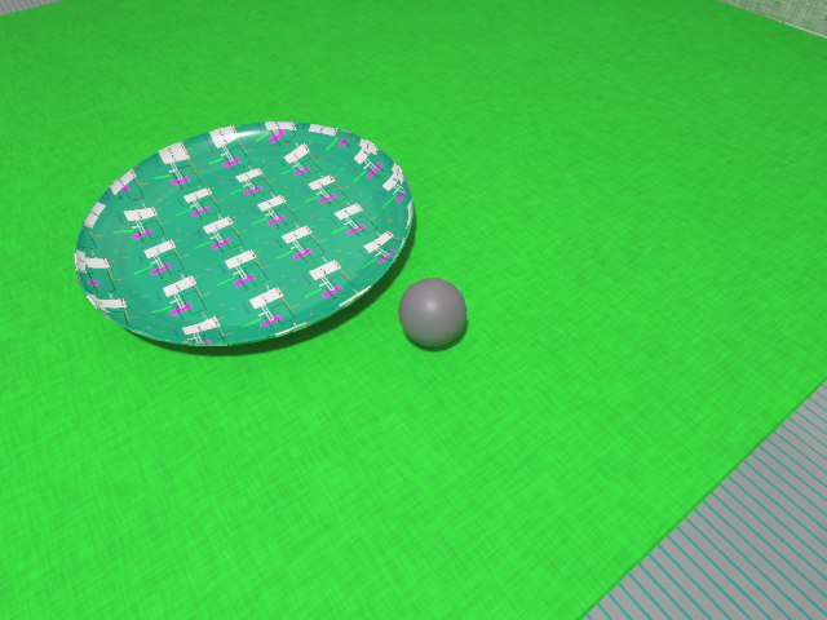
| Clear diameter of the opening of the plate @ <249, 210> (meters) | 0.272 m |
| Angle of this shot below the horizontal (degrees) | 51° |
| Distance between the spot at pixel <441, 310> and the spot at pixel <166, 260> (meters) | 0.244 m |
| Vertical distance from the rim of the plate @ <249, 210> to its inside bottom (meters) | 0.022 m |
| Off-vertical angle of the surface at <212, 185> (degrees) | 90° |
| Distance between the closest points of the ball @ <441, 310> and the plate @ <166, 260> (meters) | 0.024 m |
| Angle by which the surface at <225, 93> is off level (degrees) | 0° |
